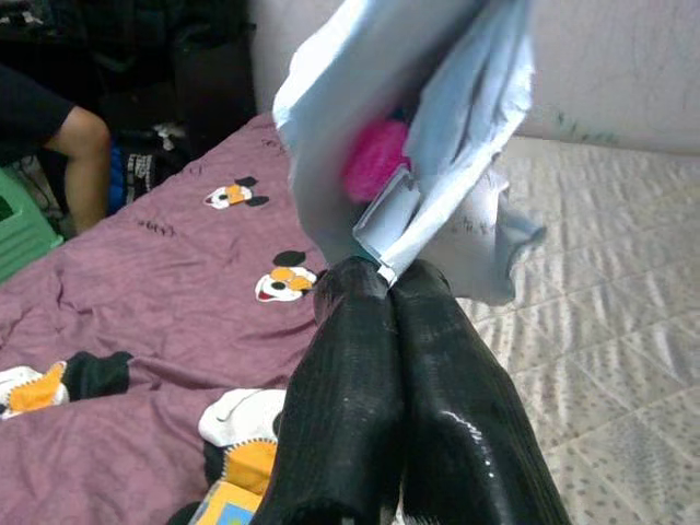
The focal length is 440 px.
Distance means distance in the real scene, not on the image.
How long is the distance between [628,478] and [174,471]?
457mm

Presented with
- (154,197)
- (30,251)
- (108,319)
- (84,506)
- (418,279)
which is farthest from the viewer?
(30,251)

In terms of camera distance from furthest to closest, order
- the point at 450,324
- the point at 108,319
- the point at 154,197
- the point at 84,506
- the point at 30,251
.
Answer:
the point at 30,251 → the point at 154,197 → the point at 108,319 → the point at 84,506 → the point at 450,324

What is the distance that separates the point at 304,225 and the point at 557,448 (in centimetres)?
50.7

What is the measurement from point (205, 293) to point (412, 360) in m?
0.678

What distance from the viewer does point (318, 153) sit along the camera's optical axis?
0.091 m

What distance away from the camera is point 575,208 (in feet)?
3.077

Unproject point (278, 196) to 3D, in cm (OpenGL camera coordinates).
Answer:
(-14.7, 13.6, -96.2)

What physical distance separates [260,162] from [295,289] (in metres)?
0.498

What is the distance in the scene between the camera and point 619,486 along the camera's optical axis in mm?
456

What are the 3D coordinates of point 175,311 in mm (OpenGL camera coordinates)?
(-254, -77, -666)

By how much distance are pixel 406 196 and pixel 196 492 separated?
0.433 metres

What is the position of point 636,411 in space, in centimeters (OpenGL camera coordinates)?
(34.3, -18.0, -52.9)

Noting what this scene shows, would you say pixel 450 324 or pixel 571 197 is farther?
pixel 571 197

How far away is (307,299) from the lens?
0.689m

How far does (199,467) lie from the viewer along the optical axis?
44.0cm

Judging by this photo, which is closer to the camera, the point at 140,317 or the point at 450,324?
the point at 450,324

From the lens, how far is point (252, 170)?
3.494 feet

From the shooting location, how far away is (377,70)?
0.084 m

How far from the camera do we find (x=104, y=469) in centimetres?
41.1

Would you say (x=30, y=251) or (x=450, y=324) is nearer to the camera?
(x=450, y=324)

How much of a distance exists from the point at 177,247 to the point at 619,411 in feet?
2.357

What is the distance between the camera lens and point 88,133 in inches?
46.64
